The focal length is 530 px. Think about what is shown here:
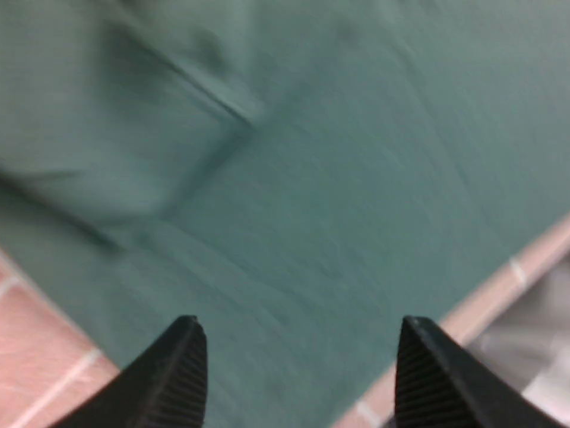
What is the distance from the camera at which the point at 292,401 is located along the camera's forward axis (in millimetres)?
219

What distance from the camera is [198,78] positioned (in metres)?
0.184

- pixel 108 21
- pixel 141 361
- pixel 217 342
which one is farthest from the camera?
pixel 217 342

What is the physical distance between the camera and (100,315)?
0.615 feet

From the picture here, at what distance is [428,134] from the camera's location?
214 mm

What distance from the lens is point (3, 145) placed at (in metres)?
0.169

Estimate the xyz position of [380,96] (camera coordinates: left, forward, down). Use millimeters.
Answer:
(-36, 205, -45)

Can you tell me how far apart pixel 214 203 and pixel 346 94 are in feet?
0.209

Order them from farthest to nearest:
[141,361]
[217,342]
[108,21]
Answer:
[217,342], [108,21], [141,361]

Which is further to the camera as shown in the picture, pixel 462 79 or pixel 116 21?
pixel 462 79

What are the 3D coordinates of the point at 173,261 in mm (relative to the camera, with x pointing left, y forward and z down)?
(40, 192, 17)

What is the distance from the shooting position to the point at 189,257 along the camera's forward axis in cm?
19.3

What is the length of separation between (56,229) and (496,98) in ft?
0.574

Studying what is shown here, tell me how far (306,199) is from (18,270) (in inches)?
4.00

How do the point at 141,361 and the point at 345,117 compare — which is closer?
the point at 141,361

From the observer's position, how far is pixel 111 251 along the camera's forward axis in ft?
0.605

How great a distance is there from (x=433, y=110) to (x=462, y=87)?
16 mm

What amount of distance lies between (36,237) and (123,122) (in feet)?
0.153

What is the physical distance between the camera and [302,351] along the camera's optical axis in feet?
0.704

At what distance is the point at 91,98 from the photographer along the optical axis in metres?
0.175

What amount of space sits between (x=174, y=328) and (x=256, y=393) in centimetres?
11.8

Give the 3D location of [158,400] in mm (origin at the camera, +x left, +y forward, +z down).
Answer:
(19, 81, 28)

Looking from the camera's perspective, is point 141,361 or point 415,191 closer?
point 141,361
